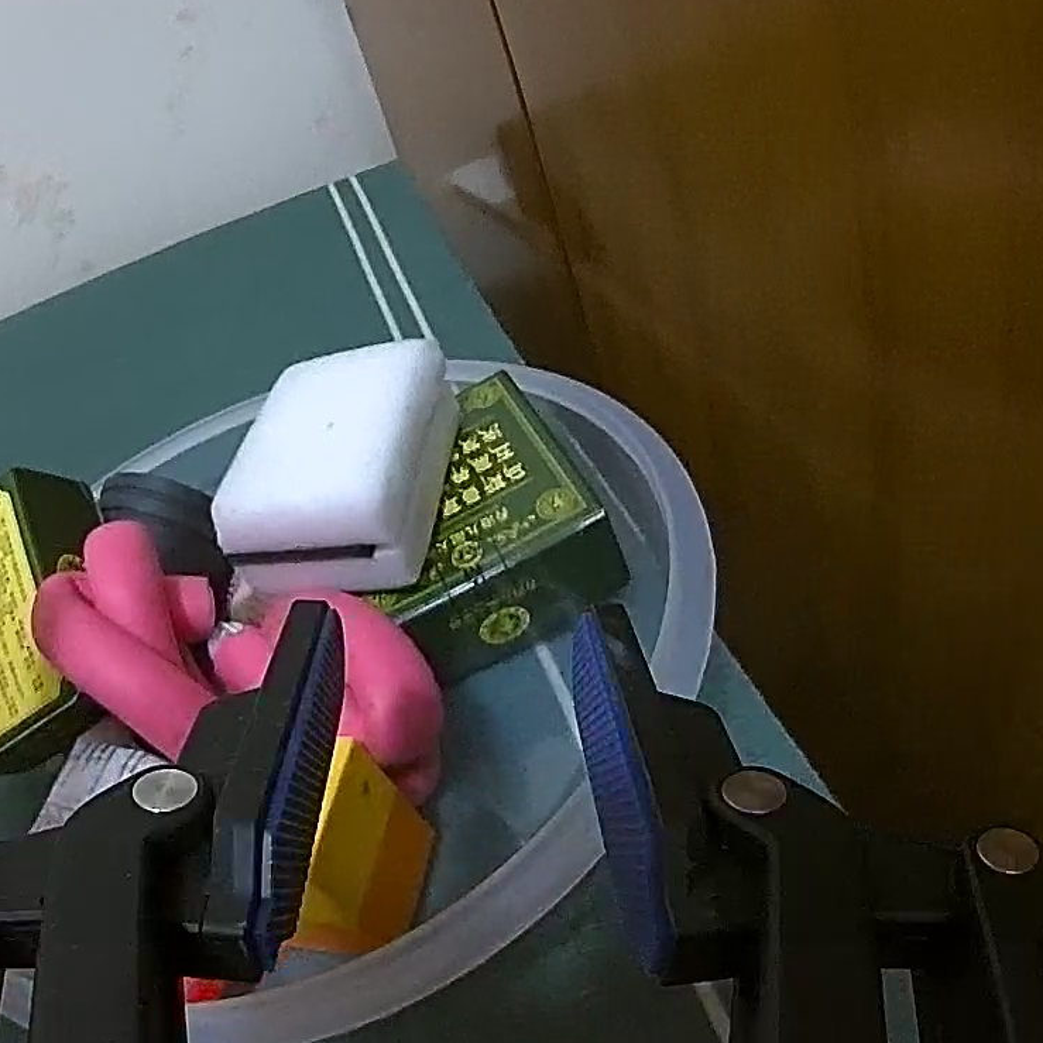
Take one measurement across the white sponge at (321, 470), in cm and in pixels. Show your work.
True span: about 5.6 cm
Opposite edges: (224, 476), (448, 463)
Span in the image = sqrt((448 - 224)^2 + (476 - 463)^2) = 224 px
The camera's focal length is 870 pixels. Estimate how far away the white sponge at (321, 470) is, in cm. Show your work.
Depth = focal length * true span / span in the image = 870 * 5.6 / 224 = 21.8 cm
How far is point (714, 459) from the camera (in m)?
0.273
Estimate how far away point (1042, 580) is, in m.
0.131
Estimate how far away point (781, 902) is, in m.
0.061
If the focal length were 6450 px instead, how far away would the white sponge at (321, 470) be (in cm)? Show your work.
Depth = focal length * true span / span in the image = 6450 * 5.6 / 224 = 161.2 cm
